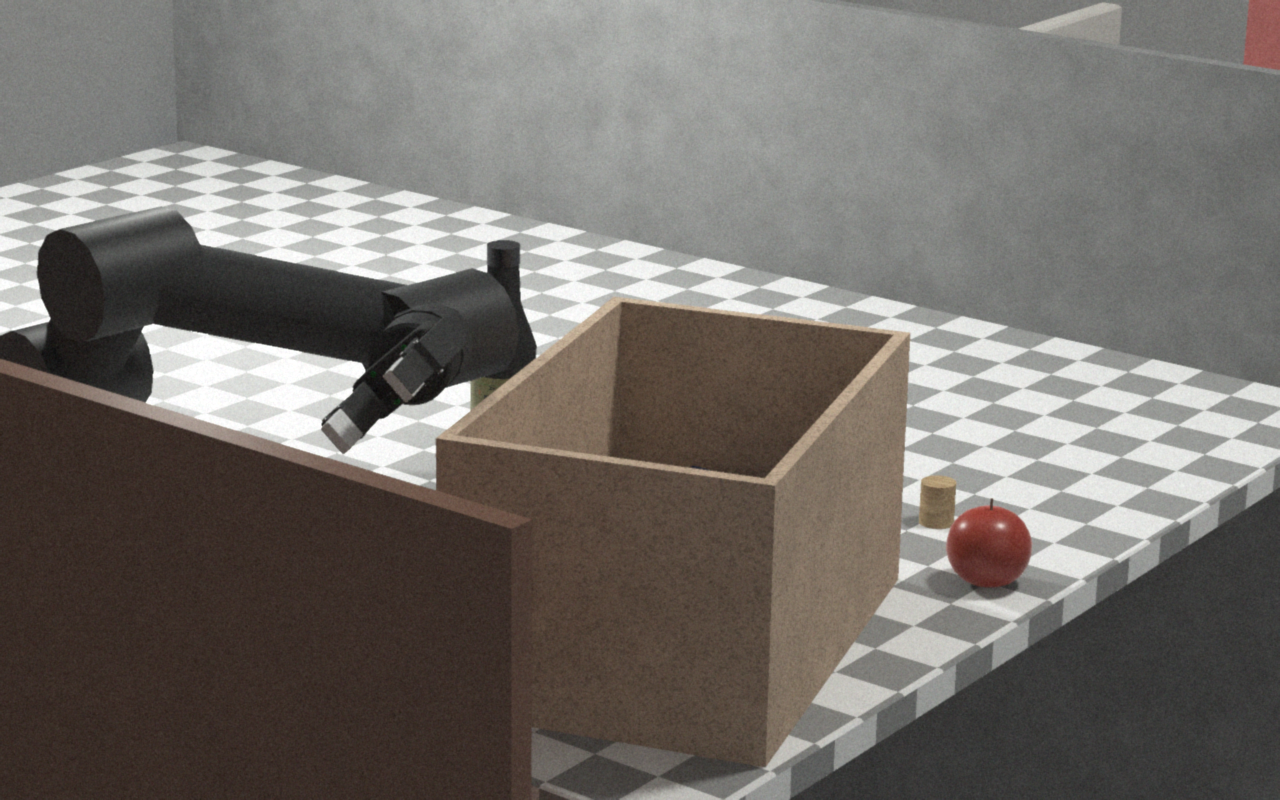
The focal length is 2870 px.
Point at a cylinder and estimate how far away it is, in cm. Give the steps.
Position in the image: (937, 502)
Edge pixels: (936, 528), (938, 475)
Size in pixels = √((938 − 936)² + (528 − 475)²) = 53 px
Real size ≈ 4.7 cm
Depth = focal length × real size ÷ size in pixels = 2870 × 4.7 ÷ 53 = 254.5 cm
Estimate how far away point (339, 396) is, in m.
2.852
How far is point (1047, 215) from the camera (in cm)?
303.8
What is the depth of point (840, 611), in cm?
224.9
